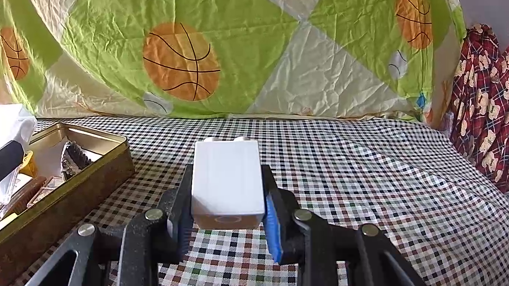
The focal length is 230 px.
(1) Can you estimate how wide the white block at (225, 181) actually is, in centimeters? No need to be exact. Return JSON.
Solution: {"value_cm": 3}
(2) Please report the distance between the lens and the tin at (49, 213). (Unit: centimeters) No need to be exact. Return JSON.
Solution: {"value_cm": 16}
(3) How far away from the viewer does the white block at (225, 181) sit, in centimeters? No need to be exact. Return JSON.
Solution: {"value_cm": 10}
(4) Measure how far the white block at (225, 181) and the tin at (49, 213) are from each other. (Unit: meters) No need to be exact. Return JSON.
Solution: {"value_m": 0.20}
